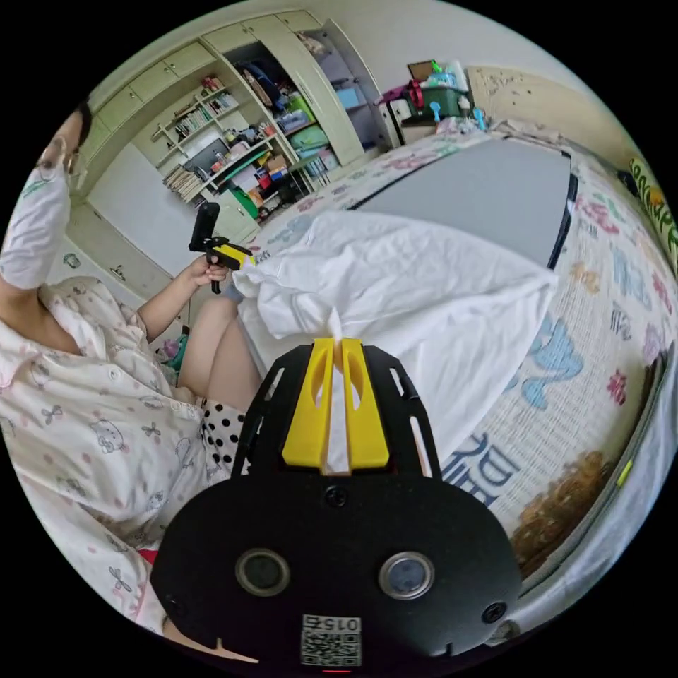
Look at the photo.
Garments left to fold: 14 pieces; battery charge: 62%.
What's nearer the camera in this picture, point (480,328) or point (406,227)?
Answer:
point (480,328)
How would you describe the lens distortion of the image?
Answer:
Strong circular fisheye distortion.
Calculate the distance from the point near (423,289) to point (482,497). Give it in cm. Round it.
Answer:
32 centimeters
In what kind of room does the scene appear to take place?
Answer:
The scene appears to take place in a bedroom.
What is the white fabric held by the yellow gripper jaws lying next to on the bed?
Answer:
The white fabric is lying next to a flat grey board.
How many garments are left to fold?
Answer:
There are 14 pieces left to fold.
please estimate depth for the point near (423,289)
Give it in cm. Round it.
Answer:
31 centimeters
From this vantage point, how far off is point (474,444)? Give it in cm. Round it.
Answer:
21 centimeters
